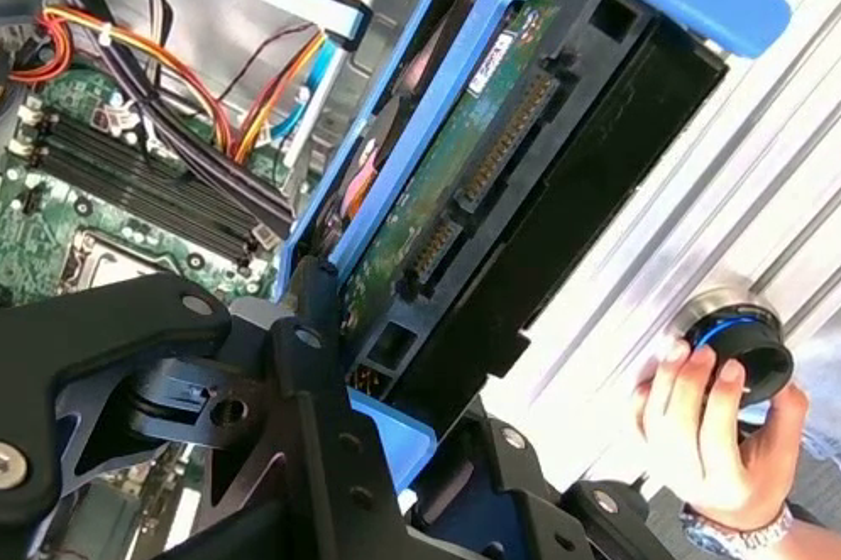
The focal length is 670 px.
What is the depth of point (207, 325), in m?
0.107
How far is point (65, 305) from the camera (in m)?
0.094
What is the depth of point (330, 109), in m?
0.382
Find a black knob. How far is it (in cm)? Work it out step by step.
Pixel: (743, 332)
Opposite edges: (716, 311), (782, 388)
Span in pixels = sqrt((782 - 716)^2 + (388 - 311)^2) = 101 px
Actual span: about 6.1 cm
Depth = focal length * actual span / span in pixels = 670 * 6.1 / 101 = 40.5 cm
